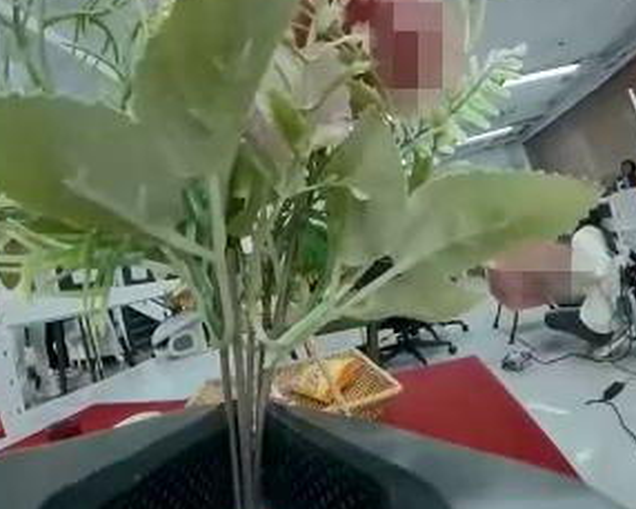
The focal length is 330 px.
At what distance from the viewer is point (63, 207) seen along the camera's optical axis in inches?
3.02

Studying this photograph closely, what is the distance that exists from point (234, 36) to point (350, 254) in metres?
0.075

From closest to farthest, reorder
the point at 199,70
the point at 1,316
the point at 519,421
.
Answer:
the point at 199,70 < the point at 519,421 < the point at 1,316

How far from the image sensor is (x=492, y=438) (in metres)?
0.306

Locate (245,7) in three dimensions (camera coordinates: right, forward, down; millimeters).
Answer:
(-17, 73, -64)

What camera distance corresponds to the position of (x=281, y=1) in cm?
7.4

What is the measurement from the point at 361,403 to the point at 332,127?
30.7 centimetres

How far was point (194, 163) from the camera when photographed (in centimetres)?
9.0

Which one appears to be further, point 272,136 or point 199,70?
point 272,136

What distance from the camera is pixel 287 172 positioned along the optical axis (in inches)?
4.06

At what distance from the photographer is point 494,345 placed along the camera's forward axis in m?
2.453

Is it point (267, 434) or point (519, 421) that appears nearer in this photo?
point (267, 434)

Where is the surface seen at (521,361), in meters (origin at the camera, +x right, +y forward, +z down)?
(1.271, 1.939, 0.654)

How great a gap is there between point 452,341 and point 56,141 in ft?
9.987

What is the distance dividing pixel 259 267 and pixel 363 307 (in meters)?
0.038

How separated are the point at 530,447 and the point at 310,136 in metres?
0.343

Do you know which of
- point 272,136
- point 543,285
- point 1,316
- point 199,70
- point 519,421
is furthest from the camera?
point 543,285

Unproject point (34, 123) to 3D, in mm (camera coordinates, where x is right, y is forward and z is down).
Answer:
(-73, 64, -35)

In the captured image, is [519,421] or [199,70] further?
[519,421]

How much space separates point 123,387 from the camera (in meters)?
1.233

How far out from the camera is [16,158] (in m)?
0.065

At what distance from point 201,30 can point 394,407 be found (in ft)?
1.484

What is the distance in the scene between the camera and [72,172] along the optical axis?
0.245 feet
